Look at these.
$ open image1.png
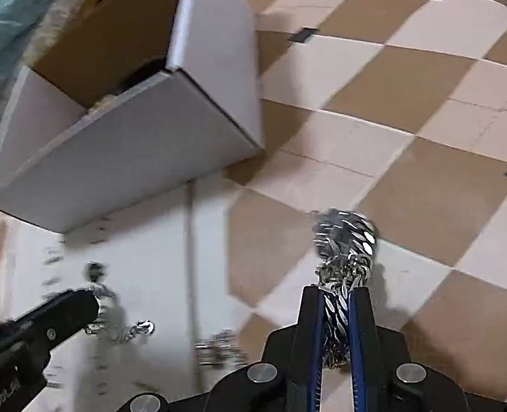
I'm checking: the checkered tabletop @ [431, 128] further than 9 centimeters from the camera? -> yes
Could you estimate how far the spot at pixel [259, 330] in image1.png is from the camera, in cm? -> roughly 15.6 centimeters
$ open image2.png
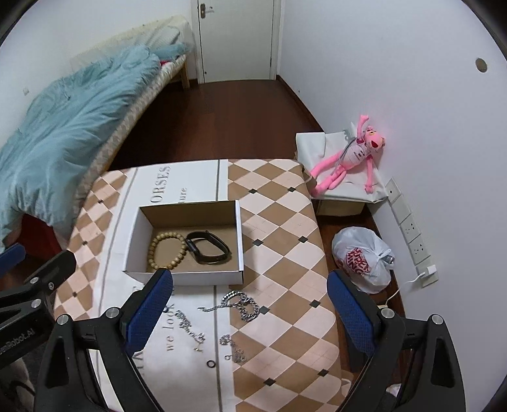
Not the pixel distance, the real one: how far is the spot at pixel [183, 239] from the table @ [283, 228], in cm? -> roughly 18.6 centimeters
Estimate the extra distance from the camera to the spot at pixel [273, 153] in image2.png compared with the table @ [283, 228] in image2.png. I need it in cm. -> roughly 84.7 centimeters
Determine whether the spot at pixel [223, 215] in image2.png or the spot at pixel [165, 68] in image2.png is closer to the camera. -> the spot at pixel [223, 215] in image2.png
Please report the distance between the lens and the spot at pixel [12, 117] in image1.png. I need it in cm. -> roughly 23.6 centimeters
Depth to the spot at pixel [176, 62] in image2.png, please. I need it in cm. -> roughly 129.1 centimeters
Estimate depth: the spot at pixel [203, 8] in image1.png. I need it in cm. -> roughly 16.0 centimeters
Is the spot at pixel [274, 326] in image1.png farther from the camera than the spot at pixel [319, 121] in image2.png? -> no
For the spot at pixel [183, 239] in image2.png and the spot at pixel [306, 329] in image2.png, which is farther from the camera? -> the spot at pixel [183, 239] in image2.png
